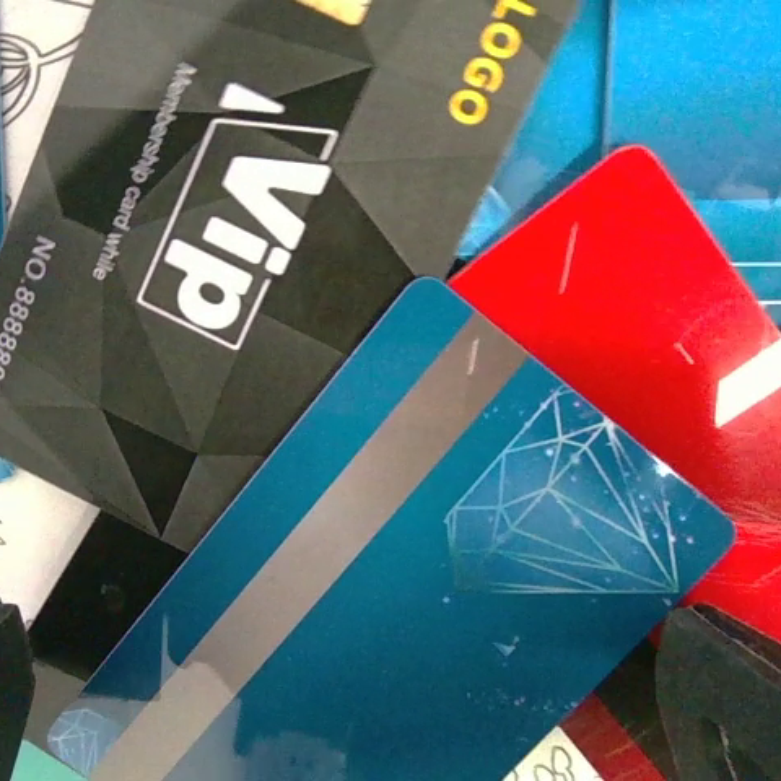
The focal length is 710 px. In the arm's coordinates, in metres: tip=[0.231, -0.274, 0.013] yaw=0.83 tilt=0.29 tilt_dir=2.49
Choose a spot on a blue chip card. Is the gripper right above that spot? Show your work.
Blue chip card: at (459, 544)
Where the gripper would land: (345, 640)
Offset right in the picture: about 0.015 m
Offset up in the picture: about 0.013 m
Picture right, in the arm's axes = (cos(yaw), sin(yaw)) = (cos(0.83), sin(0.83)) = (0.675, 0.738)
Picture up, in the arm's axes = (-sin(yaw), cos(yaw)) = (-0.738, 0.675)
Move = offset right * picture right + offset up * picture up = 0.015 * (0.675, 0.738) + 0.013 * (-0.738, 0.675) = (0.001, 0.020) m
New position = tip + move = (0.231, -0.274) + (0.001, 0.020) = (0.232, -0.254) m
Length of the move = sqrt(0.001^2 + 0.020^2) = 0.02002 m
Lined up (within 0.02 m)? 0.02002 >= 0.02, so no
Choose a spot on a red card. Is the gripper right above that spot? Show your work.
Red card: at (614, 288)
Where the gripper would land: (345, 640)
Offset right in the picture: about 0.033 m
Offset up in the picture: about 0.047 m
Picture right, in the arm's axes = (cos(yaw), sin(yaw)) = (cos(0.83), sin(0.83)) = (0.675, 0.738)
Picture up, in the arm's axes = (-sin(yaw), cos(yaw)) = (-0.738, 0.675)
Move = offset right * picture right + offset up * picture up = 0.033 * (0.675, 0.738) + 0.047 * (-0.738, 0.675) = (-0.012, 0.056) m
New position = tip + move = (0.231, -0.274) + (-0.012, 0.056) = (0.219, -0.218) m
Length of the move = sqrt((-0.012)^2 + 0.056^2) = 0.057 m
Lined up (within 0.02 m)? 0.057 >= 0.02, so no
